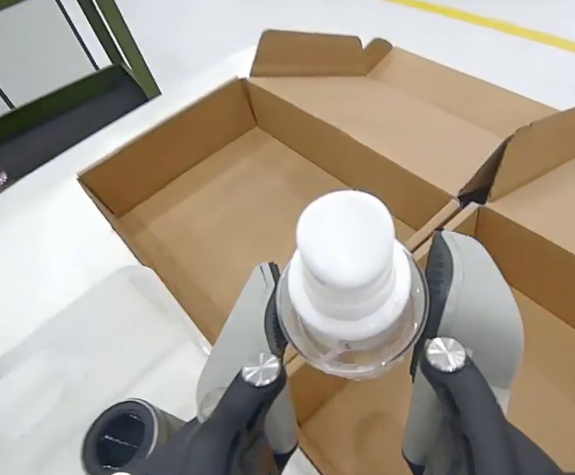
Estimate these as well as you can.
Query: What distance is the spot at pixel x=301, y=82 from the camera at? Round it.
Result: About 52 cm
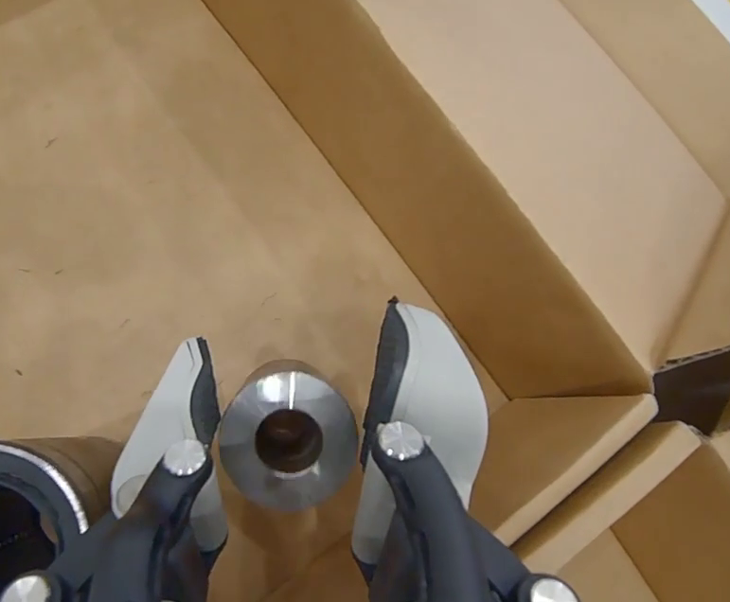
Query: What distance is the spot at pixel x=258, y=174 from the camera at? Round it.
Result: About 19 cm
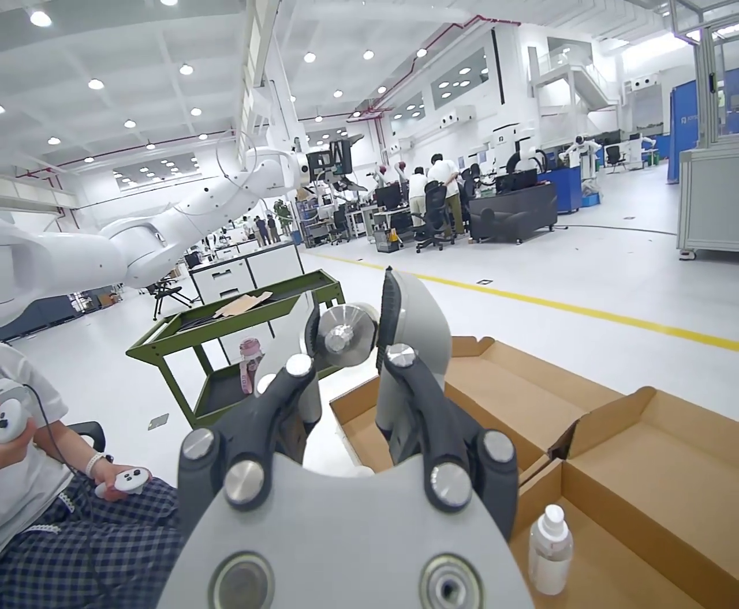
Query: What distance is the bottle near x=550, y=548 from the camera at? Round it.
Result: About 23 cm
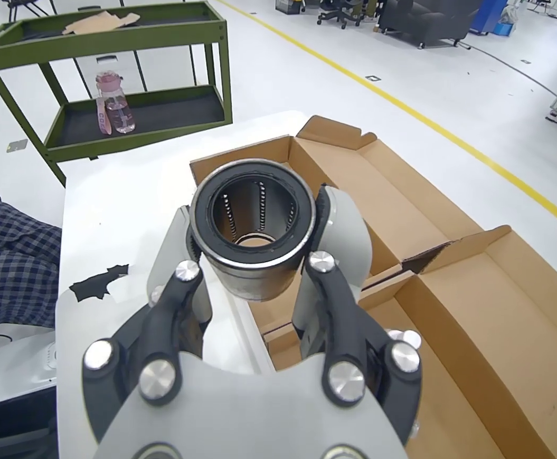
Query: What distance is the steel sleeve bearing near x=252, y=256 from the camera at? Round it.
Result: About 10 cm
